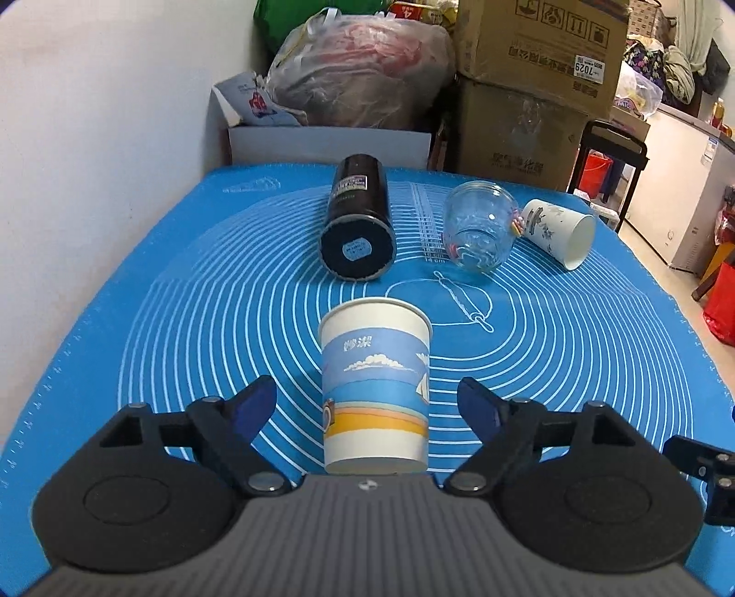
Q1. Tell me how far it is between pixel x=127, y=399 and the paper cup @ x=375, y=385.
A1. Approximately 18.0 cm.

Q2. Need depth of the paper cup @ x=375, y=385 from the camera.
A2. Around 15.4 cm.

Q3. Of the two, pixel x=127, y=399 and pixel x=324, y=311, which is closest to the camera?
A3. Pixel x=127, y=399 sits closer.

Q4. How far apart, point to point, are pixel x=324, y=311 and pixel x=386, y=259?
A4. Somewhere around 6.9 cm.

Q5. Could you estimate how far pixel x=550, y=402 is from the camera?
A5. Roughly 21.4 cm from the viewpoint.

Q6. Tell me the distance from the viewpoint to pixel x=510, y=290.
A6. About 30.6 cm from the camera.

Q7. For this image, determine the depth of pixel x=230, y=260.
A7. 31.9 cm.

